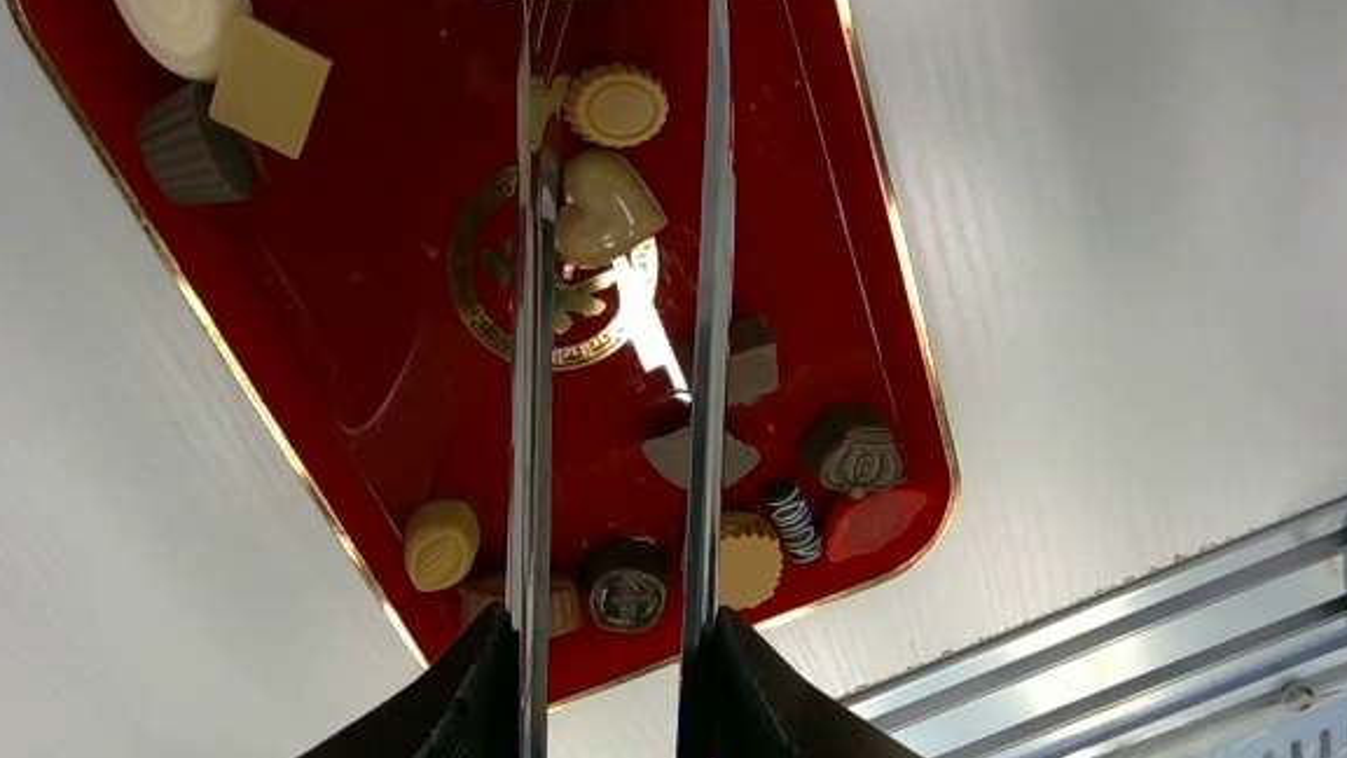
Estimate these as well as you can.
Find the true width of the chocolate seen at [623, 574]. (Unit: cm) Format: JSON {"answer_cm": 2.4}
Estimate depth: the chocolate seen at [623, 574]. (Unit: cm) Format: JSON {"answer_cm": 27.0}
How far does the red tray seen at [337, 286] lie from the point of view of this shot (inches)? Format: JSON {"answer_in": 9.3}
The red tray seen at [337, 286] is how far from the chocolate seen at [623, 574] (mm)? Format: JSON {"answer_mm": 111}
